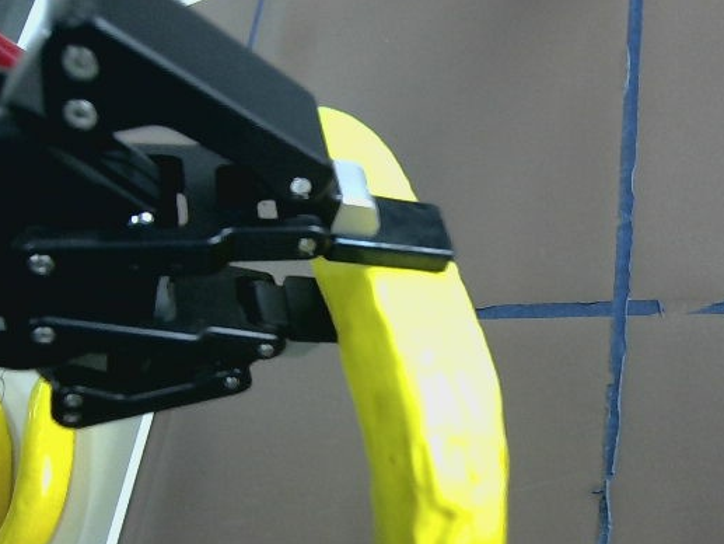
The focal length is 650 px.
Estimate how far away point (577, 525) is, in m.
0.370
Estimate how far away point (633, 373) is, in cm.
38.2
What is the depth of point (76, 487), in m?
0.587
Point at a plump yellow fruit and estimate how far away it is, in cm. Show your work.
Pixel: (48, 442)
Endpoints: (17, 477), (66, 493)
Size in pixels = √((66 - 17)² + (493 - 477)²) = 52 px
True size ≈ 4.6 cm
Depth = focal length × true size / size in pixels = 650 × 4.6 / 52 = 57.5 cm
